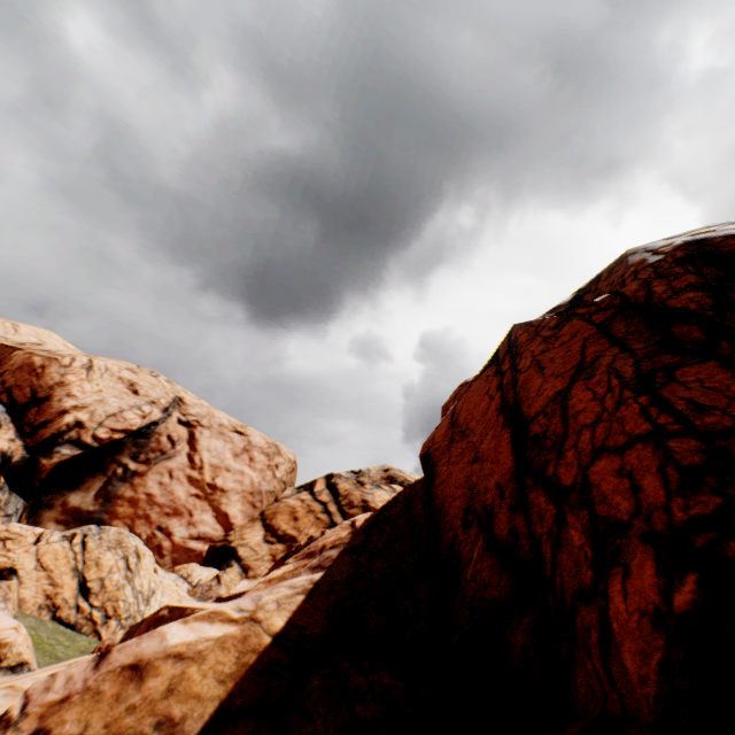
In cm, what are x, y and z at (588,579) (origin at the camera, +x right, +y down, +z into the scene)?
(350, 336, 582)

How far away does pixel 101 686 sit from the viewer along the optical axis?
21.2 ft

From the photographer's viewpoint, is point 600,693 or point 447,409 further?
point 447,409

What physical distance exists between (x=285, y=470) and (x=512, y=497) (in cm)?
3642

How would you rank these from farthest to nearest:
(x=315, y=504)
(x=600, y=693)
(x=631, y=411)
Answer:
(x=315, y=504)
(x=631, y=411)
(x=600, y=693)

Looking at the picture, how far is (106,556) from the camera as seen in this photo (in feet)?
66.5

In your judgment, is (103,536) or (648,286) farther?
(103,536)

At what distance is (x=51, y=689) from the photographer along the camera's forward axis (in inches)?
259

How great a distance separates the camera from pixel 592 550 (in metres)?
6.03

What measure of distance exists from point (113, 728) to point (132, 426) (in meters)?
31.0

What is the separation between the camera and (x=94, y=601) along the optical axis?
1830 cm

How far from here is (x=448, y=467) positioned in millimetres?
12078

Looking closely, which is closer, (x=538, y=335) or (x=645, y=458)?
(x=645, y=458)

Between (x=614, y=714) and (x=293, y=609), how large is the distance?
6.23 metres

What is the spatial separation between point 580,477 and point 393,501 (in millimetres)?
6391

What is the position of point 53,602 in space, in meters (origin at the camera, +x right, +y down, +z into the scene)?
(-14.89, 11.13, 17.42)

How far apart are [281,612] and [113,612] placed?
16211mm

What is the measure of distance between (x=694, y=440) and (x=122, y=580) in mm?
25394

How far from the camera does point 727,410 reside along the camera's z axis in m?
5.83

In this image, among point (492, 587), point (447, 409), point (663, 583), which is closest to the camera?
point (663, 583)

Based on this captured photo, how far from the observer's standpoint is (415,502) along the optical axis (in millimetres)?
11867

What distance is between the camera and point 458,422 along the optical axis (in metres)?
13.1

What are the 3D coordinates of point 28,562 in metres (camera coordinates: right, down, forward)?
(-16.61, 9.53, 17.98)
